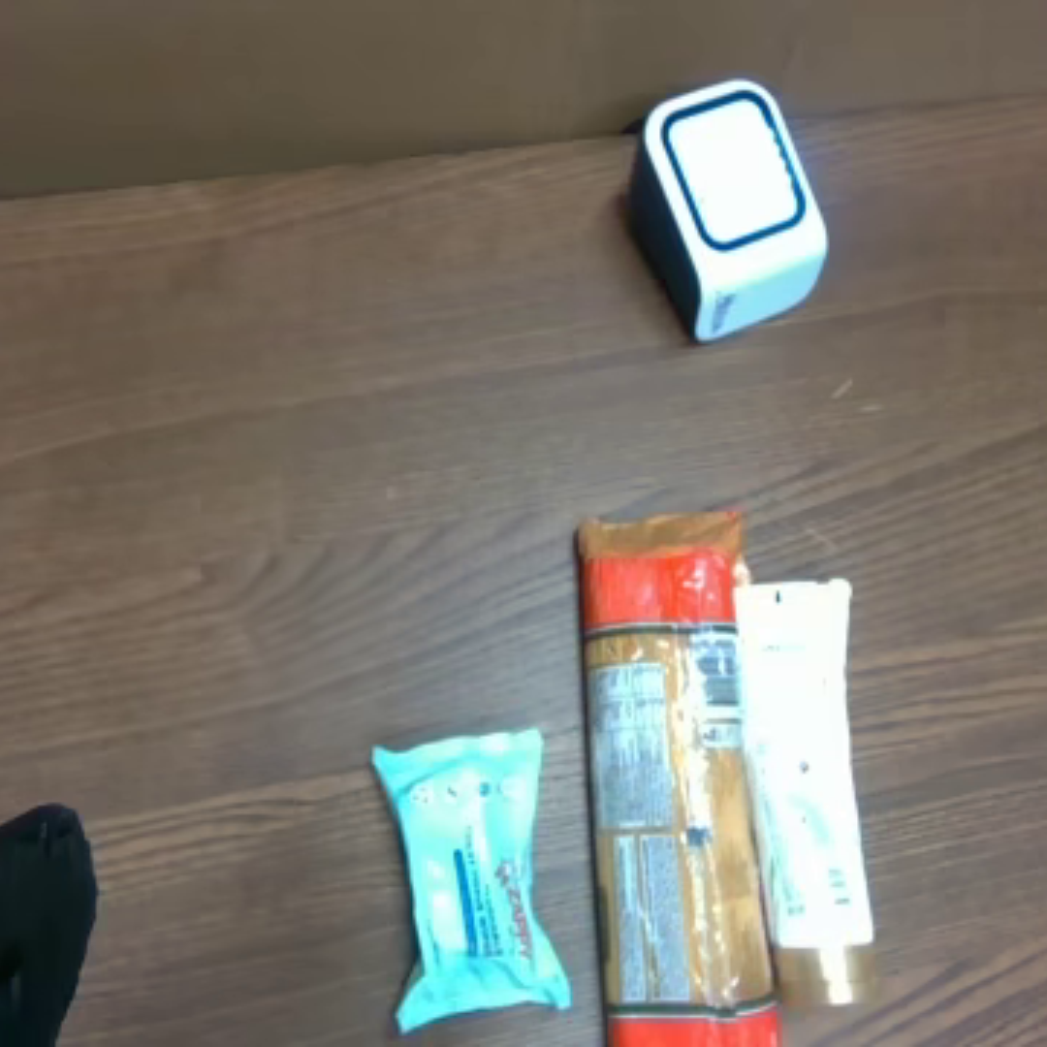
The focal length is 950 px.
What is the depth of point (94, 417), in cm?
53.5
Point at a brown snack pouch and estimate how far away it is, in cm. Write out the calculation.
Location: (661, 565)
Edge pixels: (594, 789), (745, 779)
Apparent size = √((745 - 594)² + (789 - 779)²) = 151 px
Physical size ≈ 7.5 cm
Depth = focal length · physical size / apparent size = 950 · 7.5 / 151 = 47.2 cm
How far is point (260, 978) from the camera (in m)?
0.451
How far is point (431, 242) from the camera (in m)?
0.599
